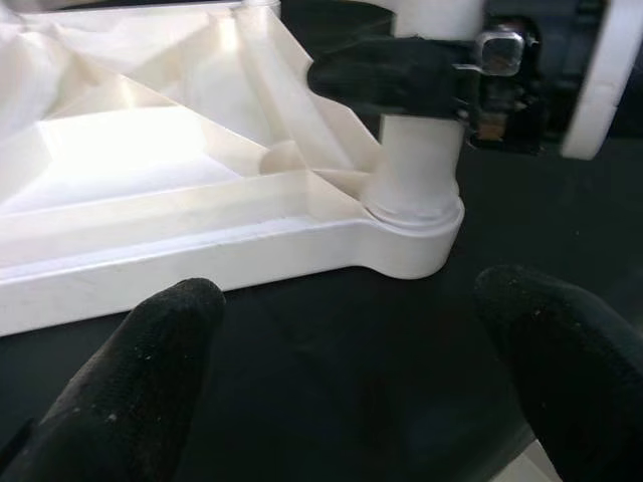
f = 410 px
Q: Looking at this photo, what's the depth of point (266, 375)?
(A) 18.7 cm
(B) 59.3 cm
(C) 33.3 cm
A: A
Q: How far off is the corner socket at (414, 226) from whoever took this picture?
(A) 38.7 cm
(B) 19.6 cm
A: B
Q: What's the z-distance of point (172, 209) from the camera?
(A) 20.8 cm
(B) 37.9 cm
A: A
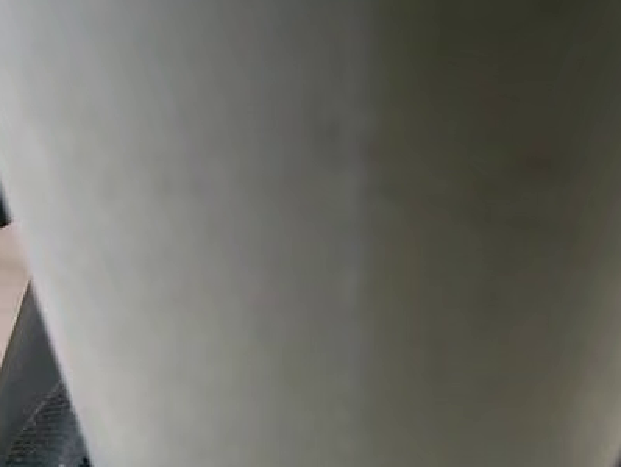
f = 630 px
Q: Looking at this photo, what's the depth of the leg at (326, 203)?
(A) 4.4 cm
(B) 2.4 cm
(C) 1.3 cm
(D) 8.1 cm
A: A
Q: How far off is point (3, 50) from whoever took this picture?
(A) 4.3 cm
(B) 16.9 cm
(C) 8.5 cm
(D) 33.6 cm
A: A
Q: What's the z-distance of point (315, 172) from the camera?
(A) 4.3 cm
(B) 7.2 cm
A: A
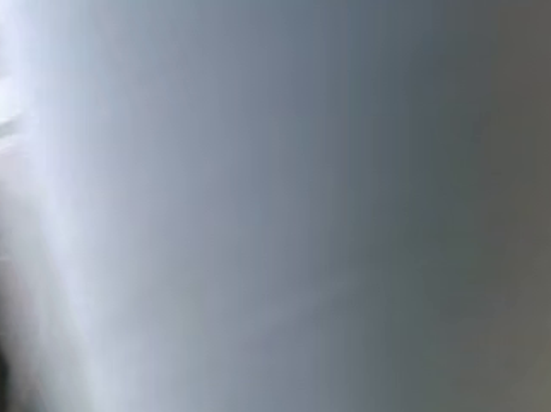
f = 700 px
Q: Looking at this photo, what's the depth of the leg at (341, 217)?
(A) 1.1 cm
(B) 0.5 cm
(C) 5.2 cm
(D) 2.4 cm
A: C
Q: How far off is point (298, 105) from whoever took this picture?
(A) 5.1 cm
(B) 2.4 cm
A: A
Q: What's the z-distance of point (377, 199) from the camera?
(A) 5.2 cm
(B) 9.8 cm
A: A
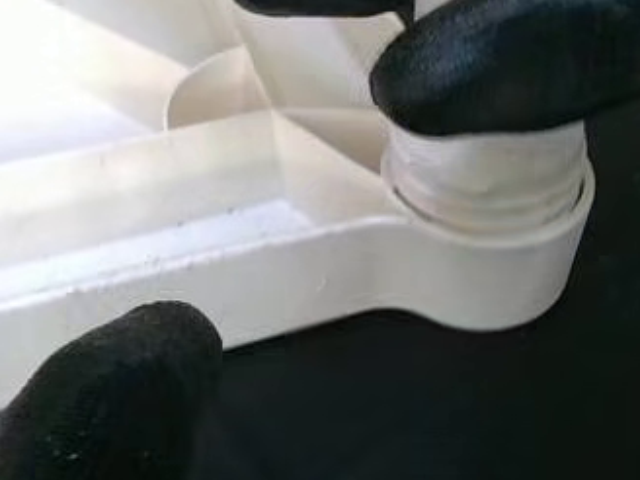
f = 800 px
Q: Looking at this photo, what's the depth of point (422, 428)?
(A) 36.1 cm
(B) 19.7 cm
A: B
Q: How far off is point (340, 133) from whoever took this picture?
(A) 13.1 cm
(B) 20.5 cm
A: B
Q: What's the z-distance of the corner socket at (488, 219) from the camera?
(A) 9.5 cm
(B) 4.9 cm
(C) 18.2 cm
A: C
